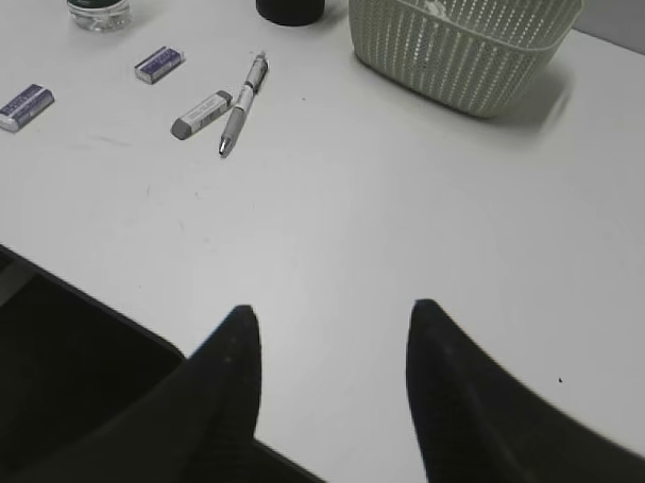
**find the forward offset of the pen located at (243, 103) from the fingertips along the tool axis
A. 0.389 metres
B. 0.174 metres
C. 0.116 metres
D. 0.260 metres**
A

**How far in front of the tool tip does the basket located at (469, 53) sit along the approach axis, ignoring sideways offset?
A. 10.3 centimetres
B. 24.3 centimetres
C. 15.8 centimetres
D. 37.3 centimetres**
D

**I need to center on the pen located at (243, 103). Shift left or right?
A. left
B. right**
A

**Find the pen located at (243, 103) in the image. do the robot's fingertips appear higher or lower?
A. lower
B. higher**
A

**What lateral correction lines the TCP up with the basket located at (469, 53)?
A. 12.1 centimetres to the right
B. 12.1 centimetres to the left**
A

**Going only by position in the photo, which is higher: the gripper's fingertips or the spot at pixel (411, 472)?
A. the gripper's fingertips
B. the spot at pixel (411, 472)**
A

